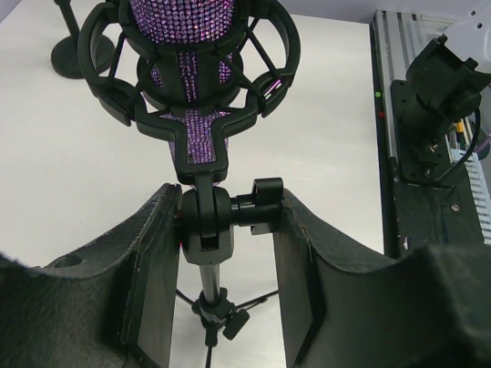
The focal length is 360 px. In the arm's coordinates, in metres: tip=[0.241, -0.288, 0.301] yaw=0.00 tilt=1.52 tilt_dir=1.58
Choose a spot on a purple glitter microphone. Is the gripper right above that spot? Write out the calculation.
Purple glitter microphone: pixel (178, 10)
Going straight down, the gripper lands at: (226, 195)
Gap right in the image ≈ -0.016 m
Gap up in the image ≈ 0.037 m
Image right, in the arm's axes = (cos(yaw), sin(yaw)) = (cos(0.00), sin(0.00)) = (1.000, 0.000)
Image up, in the arm's axes = (-sin(yaw), cos(yaw)) = (0.000, 1.000)
Move = gap right · image right + gap up · image up = -0.016 · (1.000, 0.000) + 0.037 · (0.000, 1.000) = (-0.016, 0.037) m
New position = tip + move = (0.241, -0.288) + (-0.016, 0.037) = (0.225, -0.251) m
Distance to move = √((-0.016)² + 0.037²) = 0.040 m
Lined up (within 0.02 m)? 0.040 ≥ 0.02, so no
